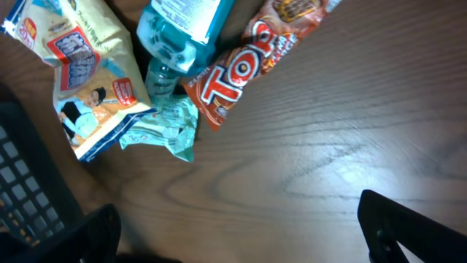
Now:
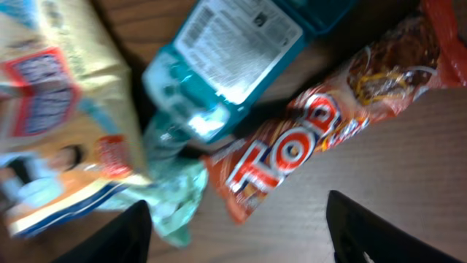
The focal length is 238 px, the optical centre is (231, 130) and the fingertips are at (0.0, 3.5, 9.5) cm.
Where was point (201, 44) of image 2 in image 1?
[166, 0]
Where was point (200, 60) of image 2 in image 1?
[167, 12]
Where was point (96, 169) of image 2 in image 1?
[114, 102]
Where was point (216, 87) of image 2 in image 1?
[182, 30]
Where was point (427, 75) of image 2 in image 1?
out of view
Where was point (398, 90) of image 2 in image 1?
[310, 4]
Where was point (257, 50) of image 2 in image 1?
out of view
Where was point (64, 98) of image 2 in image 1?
[91, 63]
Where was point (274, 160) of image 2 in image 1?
[230, 77]
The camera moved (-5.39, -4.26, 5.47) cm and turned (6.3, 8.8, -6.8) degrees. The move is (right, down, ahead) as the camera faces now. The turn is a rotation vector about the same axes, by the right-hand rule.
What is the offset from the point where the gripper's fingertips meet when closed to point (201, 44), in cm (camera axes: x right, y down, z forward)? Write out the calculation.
Same point in image 1: (166, 0)
Lens distortion: small
Corrected for the turn = (166, 0) rotated by (-6.3, -8.8, 6.8) degrees = (144, 18)
Disparity in x = 144 − 201 = -57 px
Pixels from centre = 144 − 231 = -87 px
Depth = (focal length × move right − pixels from centre × move ahead) / disparity = (238 × (-5.39) − (-87) × 5.47) / (-57) = (-1282.82 − (-475.89)) / (-57) = -806.93 / (-57) = 14.2 cm
Right of the camera = (x − centre x) × depth / focal length = (201 − 231) × 14.2 / 238 = -1.8 cm
Down from the camera = (y − centre y) × depth / focal length = (44 − 130) × 14.2 / 238 = -5.1 cm
From the fingertips = (right, down, depth) − fingertips = (-1.8, -5.1, 14.2) − (0.0, 3.5, 9.5) = (-1.8, -8.6, 4.7) cm
Would closing now pinch that exact spot? no
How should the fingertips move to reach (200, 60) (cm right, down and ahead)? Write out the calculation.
Same point in image 1: (167, 12)
Lens distortion: small
Corrected for the turn = (167, 12) rotated by (-6.3, -8.8, 6.8) degrees = (143, 29)
Disparity in x = 143 − 200 = -57 px
Pixels from centre = 143 − 231 = -88 px
Depth = (focal length × move right − pixels from centre × move ahead) / disparity = (238 × (-5.39) − (-88) × 5.47) / (-57) = (-1282.82 − (-481.36)) / (-57) = -801.46 / (-57) = 14.1 cm
Right of the camera = (x − centre x) × depth / focal length = (200 − 231) × 14.1 / 238 = -1.8 cm
Down from the camera = (y − centre y) × depth / focal length = (60 − 130) × 14.1 / 238 = -4.1 cm
From the fingertips = (right, down, depth) − fingertips = (-1.8, -4.1, 14.1) − (0.0, 3.5, 9.5) = (-1.8, -7.6, 4.6) cm
Would closing now pinch that exact spot? no
